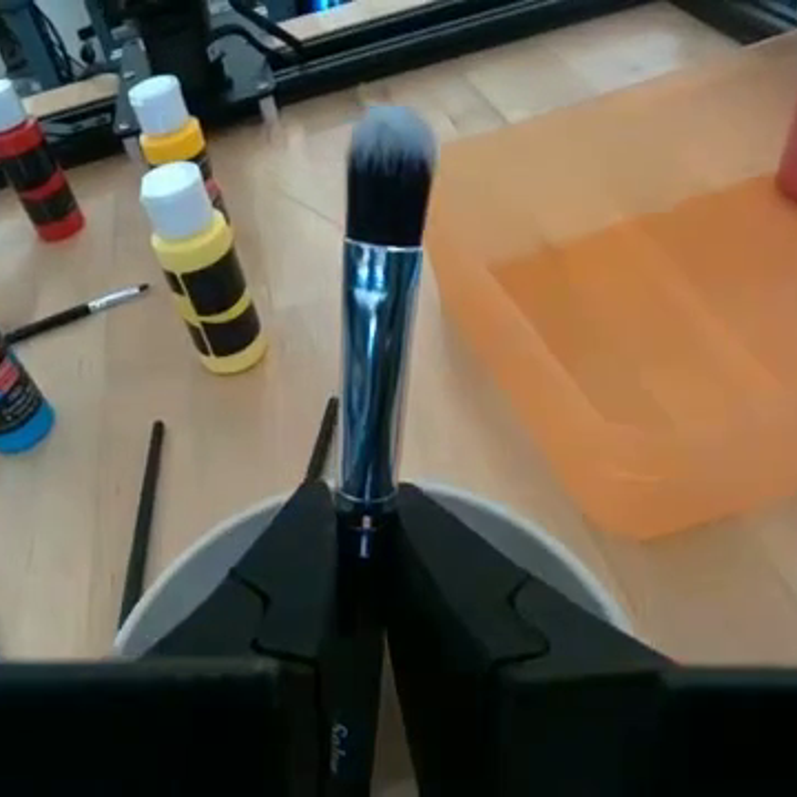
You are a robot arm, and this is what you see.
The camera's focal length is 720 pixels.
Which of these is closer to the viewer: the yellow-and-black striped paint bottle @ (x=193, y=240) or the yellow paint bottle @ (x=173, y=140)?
The yellow-and-black striped paint bottle, I think.

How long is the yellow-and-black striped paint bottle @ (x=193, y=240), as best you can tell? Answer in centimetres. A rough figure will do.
It's 10 cm long.

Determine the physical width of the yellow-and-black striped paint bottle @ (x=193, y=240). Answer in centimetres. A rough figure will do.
That'd be about 3 cm.

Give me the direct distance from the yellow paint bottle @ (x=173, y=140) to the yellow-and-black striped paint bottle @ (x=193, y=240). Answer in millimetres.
About 107 mm apart.

